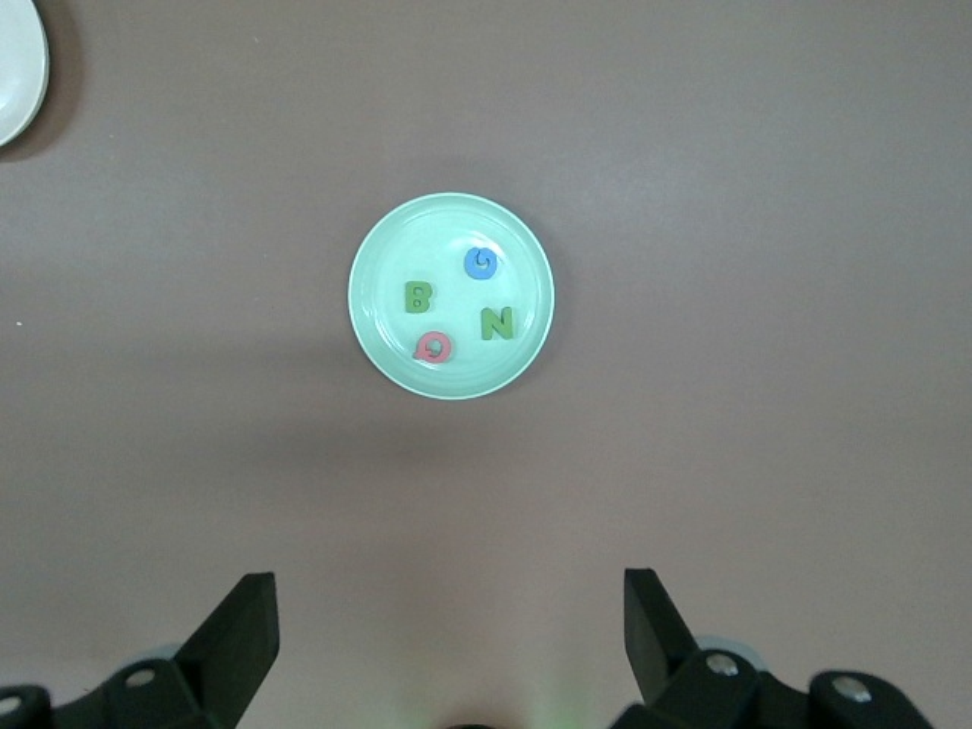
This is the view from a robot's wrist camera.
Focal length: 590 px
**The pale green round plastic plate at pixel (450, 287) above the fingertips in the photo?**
yes

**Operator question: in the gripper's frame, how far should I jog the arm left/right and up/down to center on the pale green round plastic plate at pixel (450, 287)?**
0.9 inches to the left; 3.5 inches up

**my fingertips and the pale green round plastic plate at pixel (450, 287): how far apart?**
17.5 inches

